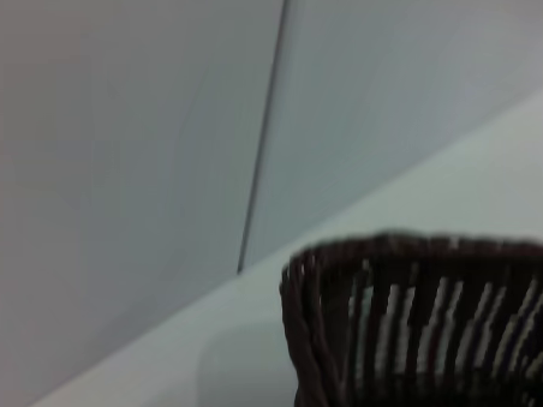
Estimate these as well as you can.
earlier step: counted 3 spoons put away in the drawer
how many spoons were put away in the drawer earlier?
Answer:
3 spoons were put away in the drawer.
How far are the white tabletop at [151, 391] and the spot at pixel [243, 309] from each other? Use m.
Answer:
0.085 m
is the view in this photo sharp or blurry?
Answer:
a bit blurry
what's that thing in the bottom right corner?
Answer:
a dark brown woven-looking object with slats or gaps
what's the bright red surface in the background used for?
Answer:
there's no bright red surface in the background, it's pale grey and white.
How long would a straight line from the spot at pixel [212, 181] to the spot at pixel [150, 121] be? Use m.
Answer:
0.075 m
